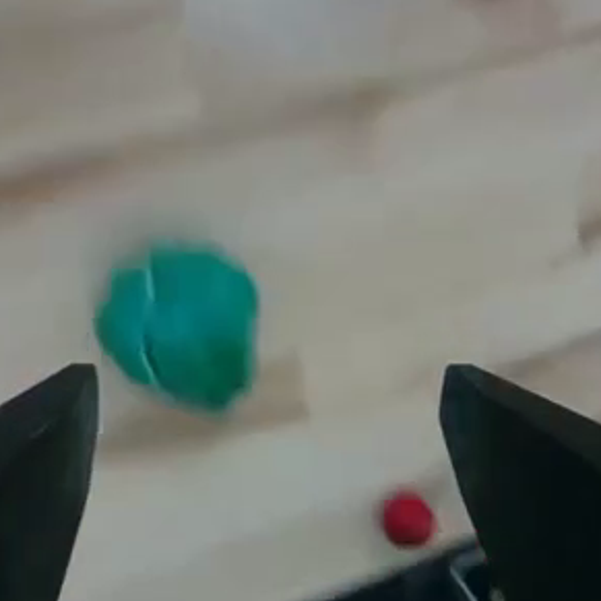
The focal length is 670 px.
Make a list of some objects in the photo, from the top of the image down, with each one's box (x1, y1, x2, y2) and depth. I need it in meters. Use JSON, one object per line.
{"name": "green crumpled ball", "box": [95, 244, 258, 413], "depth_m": 0.201}
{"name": "red ball", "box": [380, 489, 436, 547], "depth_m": 0.292}

